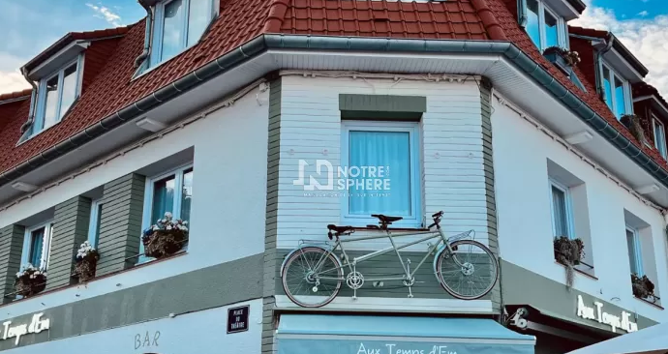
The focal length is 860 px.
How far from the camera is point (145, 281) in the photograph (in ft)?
41.4

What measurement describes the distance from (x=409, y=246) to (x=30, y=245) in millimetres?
8967

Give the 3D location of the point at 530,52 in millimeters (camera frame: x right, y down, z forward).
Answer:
(3015, -1913, 13186)

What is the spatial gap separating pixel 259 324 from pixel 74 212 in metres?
5.61

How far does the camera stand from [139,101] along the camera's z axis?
1272 cm

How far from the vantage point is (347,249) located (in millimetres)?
10670

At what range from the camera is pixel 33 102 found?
1765cm

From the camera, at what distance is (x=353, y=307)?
34.3 ft

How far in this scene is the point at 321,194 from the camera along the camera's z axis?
11002mm

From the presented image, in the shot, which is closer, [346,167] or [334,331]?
[334,331]

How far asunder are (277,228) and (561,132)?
5313 millimetres

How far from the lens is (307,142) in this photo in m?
11.2

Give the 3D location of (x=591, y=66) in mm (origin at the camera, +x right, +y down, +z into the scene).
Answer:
(5110, -2203, 17035)

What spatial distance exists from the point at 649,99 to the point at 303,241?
1111 cm

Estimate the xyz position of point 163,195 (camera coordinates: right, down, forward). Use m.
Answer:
(-2.70, 0.30, 13.61)

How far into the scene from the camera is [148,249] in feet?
41.6

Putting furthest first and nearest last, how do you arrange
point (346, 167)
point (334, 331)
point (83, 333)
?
point (83, 333) > point (346, 167) > point (334, 331)

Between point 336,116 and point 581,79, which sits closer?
point 336,116

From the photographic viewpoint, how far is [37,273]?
50.2 ft

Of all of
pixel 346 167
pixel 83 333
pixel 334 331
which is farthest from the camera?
pixel 83 333

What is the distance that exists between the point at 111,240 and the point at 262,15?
4.45 meters

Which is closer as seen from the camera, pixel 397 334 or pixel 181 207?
pixel 397 334

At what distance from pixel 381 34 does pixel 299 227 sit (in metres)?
2.84
